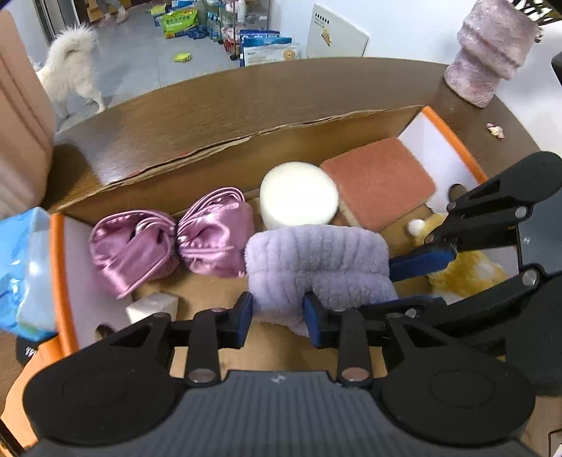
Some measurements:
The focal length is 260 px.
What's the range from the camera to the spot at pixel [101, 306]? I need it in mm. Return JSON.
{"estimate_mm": 134}
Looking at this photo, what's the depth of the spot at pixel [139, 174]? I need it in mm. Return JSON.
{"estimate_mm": 148}
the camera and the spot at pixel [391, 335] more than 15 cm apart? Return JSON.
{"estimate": false}
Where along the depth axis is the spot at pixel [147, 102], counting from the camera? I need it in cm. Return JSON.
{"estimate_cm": 26.7}
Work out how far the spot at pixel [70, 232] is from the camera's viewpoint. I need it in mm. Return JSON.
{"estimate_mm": 130}
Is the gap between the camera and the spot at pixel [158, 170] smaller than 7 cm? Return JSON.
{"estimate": false}
